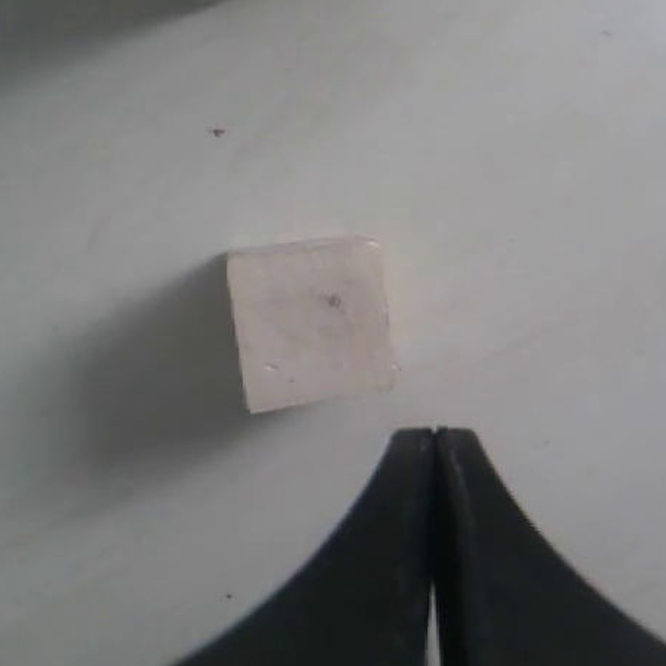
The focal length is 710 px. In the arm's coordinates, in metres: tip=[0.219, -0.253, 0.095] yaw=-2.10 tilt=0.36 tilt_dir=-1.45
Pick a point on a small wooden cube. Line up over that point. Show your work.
Small wooden cube: at (309, 298)
Where the gripper would land: (362, 376)
Gap right in the image ≈ -0.013 m
Gap up in the image ≈ 0.021 m
Image right, in the arm's axes = (cos(yaw), sin(yaw)) = (cos(-2.10), sin(-2.10)) = (-0.505, -0.863)
Image up, in the arm's axes = (-sin(yaw), cos(yaw)) = (0.863, -0.505)
Move = gap right · image right + gap up · image up = -0.013 · (-0.505, -0.863) + 0.021 · (0.863, -0.505) = (0.025, 0.001) m
Target = tip + move = (0.219, -0.253) + (0.025, 0.001) = (0.244, -0.252) m
Distance to move = √(0.025² + 0.001²) = 0.025 m
Already lined up (within 0.02 m)? 0.025 ≥ 0.02, so no
